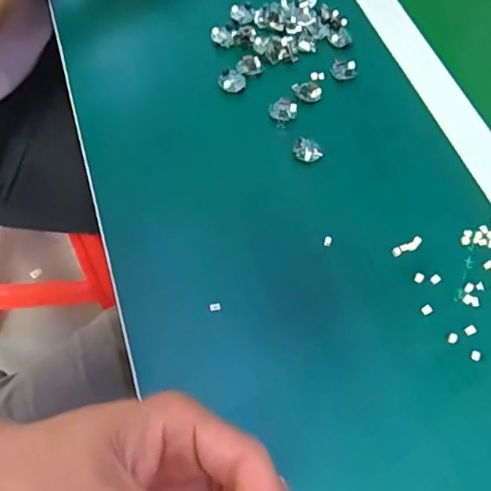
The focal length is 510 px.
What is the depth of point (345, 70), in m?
0.469
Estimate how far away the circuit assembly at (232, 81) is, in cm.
45.8
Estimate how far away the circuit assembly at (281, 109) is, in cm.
44.2
